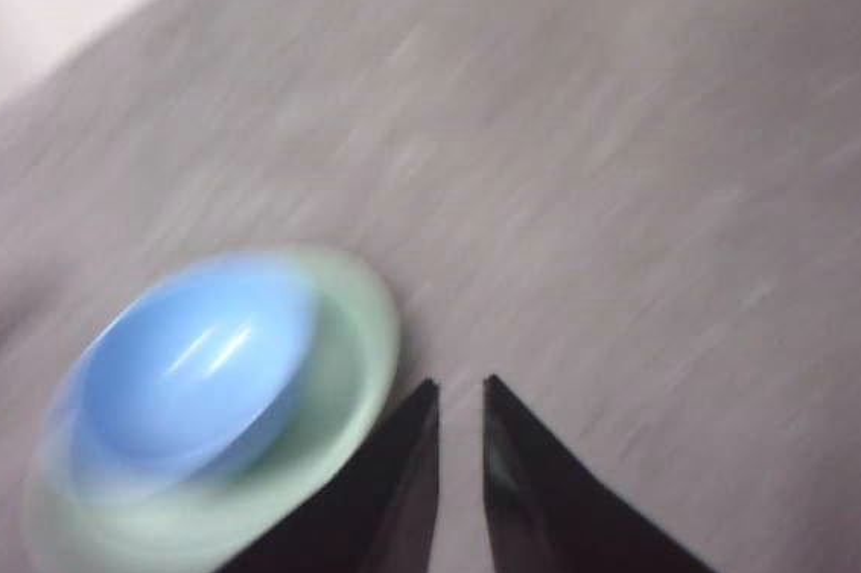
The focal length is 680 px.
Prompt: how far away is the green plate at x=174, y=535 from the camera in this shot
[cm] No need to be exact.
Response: about 37 cm

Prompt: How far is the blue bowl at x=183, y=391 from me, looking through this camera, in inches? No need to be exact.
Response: about 17 in

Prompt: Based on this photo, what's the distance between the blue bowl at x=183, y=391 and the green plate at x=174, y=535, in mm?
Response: about 85 mm

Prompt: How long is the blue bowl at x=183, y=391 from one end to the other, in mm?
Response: about 179 mm

